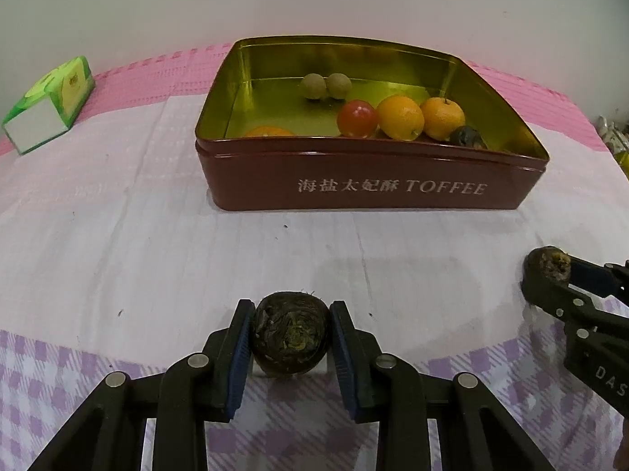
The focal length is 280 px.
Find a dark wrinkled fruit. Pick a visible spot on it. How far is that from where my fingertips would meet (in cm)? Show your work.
Where the fingertips would meet: pixel (290, 307), depth ≈ 13.1 cm
Dark wrinkled fruit: pixel (290, 324), depth ≈ 9.9 cm
Forward = object depth − fingertip depth = 9.9 − 13.1 = -3.2 cm
Right of the fingertips ≈ 0.0 cm
Down from the fingertips ≈ -0.2 cm
Distance = √(forward² + right² + down²) = √((-3.2)² + 0.0² + (-0.2)²) = 3.2 cm
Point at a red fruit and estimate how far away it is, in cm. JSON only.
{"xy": [358, 119], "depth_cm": 17.8}
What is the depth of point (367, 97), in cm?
23.6
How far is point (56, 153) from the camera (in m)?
0.212
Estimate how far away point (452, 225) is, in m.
0.155
